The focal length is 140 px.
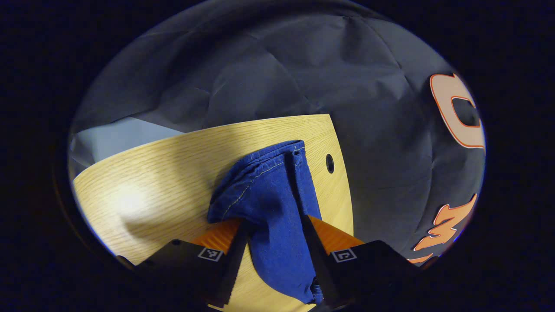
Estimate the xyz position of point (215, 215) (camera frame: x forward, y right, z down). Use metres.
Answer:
(0.125, -0.065, 0.067)

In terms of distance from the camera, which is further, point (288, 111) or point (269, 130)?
point (288, 111)

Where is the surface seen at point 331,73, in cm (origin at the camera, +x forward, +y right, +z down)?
(35.0, 17.6, -32.2)

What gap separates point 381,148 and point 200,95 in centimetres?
75.4

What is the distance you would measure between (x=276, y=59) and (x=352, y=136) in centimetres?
40.0

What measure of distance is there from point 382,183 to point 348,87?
0.386 metres

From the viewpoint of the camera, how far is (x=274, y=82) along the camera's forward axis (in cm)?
43.2

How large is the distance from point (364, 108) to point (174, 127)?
37.10 inches

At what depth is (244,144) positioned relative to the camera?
0.182 meters

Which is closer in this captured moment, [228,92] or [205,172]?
[205,172]

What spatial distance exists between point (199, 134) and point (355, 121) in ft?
1.453

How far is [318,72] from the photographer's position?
1.189 ft

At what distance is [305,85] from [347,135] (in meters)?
0.248

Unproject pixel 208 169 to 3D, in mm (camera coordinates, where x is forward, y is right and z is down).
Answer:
(139, -76, 13)

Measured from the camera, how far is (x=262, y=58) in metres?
0.356

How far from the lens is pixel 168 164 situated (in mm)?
107

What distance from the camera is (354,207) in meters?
0.495

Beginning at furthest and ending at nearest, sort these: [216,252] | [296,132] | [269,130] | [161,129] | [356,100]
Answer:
1. [161,129]
2. [356,100]
3. [296,132]
4. [269,130]
5. [216,252]

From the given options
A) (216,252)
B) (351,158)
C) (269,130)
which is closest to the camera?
(216,252)

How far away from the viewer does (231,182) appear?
0.479 feet

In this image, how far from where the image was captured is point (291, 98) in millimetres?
472

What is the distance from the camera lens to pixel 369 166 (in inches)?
15.97

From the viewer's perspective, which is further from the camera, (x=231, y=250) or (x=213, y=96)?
(x=213, y=96)
